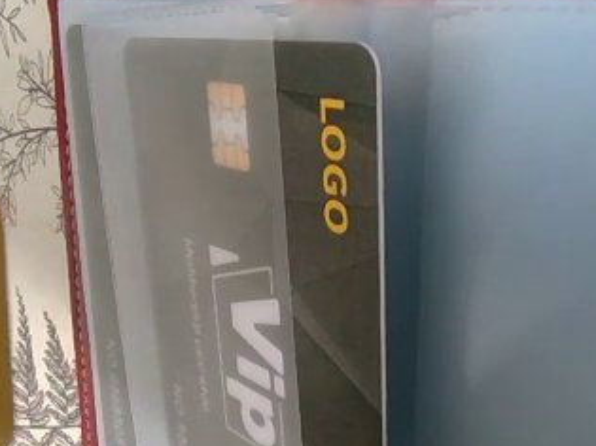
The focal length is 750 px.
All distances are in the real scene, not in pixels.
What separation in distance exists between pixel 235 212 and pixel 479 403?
1.66 inches

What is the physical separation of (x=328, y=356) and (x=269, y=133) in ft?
0.097

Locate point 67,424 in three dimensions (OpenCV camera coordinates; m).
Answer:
(-0.054, 0.048, 0.180)

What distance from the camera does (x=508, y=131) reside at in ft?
0.287

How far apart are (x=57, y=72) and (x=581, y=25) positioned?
110 mm

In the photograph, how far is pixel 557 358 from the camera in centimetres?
8.6

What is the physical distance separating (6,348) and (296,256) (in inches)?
1.76

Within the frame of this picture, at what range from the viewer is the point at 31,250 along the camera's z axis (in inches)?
7.03

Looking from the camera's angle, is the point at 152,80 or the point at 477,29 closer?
the point at 477,29

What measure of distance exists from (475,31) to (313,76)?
0.82 inches

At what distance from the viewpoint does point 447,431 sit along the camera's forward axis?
10.1 cm

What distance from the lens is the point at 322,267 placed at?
0.094 meters

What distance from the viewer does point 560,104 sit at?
0.083 meters

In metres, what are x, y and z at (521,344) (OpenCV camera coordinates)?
(0.028, 0.015, 0.089)

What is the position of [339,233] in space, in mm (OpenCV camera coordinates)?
(5, 1, 91)

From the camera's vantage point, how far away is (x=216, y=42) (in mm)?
100

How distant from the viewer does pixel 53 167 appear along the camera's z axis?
0.166 metres

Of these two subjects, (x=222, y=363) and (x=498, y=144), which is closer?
(x=498, y=144)

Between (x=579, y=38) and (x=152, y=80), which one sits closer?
(x=579, y=38)

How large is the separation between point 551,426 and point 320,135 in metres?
0.045

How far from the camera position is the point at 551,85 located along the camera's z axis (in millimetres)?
84
